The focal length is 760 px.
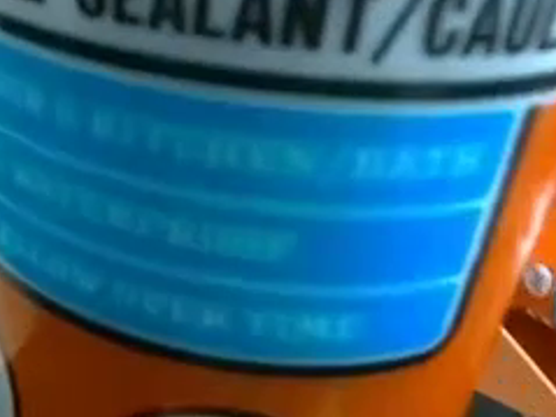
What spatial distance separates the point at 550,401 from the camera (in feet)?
1.12

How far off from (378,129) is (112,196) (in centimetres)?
1.7

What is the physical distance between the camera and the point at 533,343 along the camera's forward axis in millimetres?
404

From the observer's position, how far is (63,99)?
0.05m

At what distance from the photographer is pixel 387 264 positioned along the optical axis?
0.173ft

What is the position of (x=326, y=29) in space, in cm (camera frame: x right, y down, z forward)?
(0.3, -1.0, 4.5)

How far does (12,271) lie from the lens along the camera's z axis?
55 millimetres

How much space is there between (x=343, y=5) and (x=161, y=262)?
0.02 m

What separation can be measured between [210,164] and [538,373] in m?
0.33

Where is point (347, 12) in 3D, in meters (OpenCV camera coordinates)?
(0.004, -0.011, 0.045)

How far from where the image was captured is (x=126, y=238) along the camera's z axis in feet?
0.16

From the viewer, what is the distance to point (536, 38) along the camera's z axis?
49 millimetres

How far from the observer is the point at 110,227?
0.05 metres

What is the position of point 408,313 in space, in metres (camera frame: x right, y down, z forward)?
(0.009, 0.007, 0.056)

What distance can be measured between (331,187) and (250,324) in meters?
0.01

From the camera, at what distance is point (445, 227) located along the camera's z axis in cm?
5.3

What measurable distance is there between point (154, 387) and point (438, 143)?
2.6 cm
